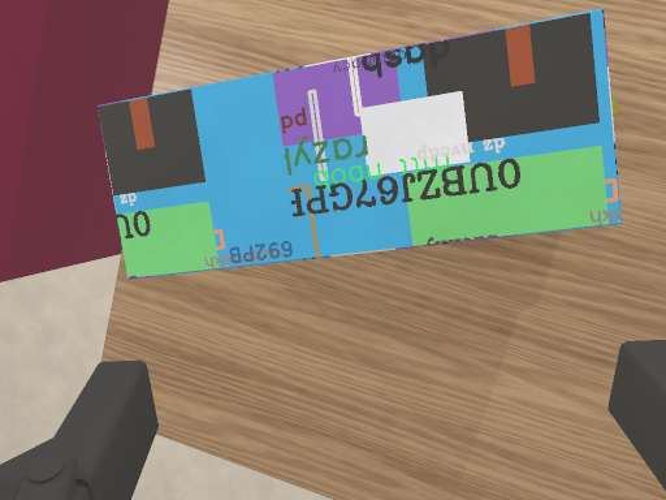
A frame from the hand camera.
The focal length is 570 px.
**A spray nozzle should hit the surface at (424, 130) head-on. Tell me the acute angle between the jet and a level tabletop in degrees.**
90

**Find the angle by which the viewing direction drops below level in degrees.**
76

